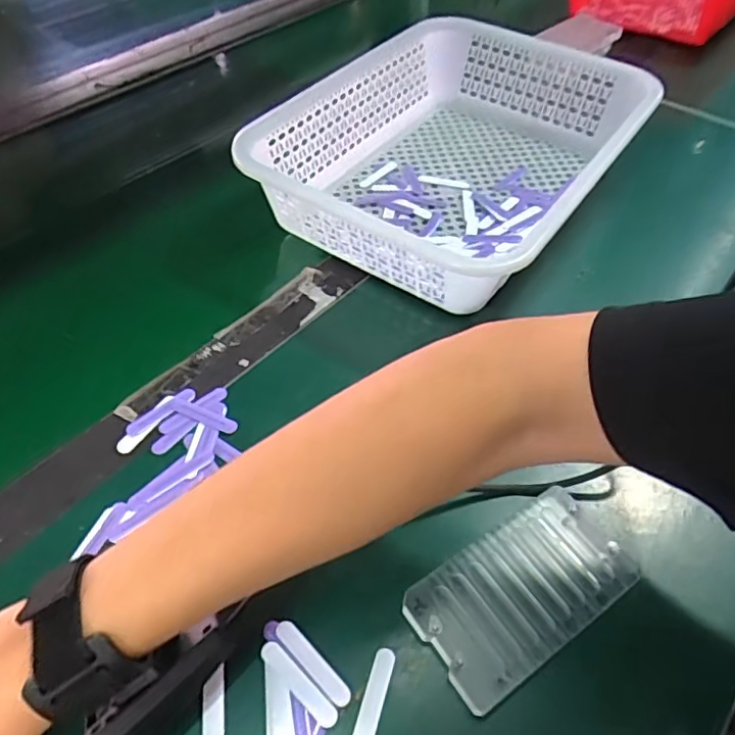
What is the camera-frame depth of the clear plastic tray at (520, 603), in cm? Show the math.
Edge pixels: (450, 684), (629, 550)
Real size across the line of sight ≈ 12.5 cm
Apparent size = √((629 - 450)² + (684 - 550)²) = 224 px
Focal length ≈ 600 px
Distance from the camera = focal length · real size / apparent size = 600 · 12.5 / 224 = 33.5 cm
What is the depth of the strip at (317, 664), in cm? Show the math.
Edge pixels: (277, 623), (349, 703)
Real size across the line of sight ≈ 5.7 cm
Apparent size = √((349 - 277)² + (703 - 623)²) = 108 px
Distance from the camera = focal length · real size / apparent size = 600 · 5.7 / 108 = 31.7 cm
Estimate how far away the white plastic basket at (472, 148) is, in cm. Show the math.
Edge pixels: (232, 157), (661, 86)
Real size across the line of sight ≈ 41.7 cm
Apparent size = √((661 - 232)² + (157 - 86)²) = 435 px
Distance from the camera = focal length · real size / apparent size = 600 · 41.7 / 435 = 57.5 cm
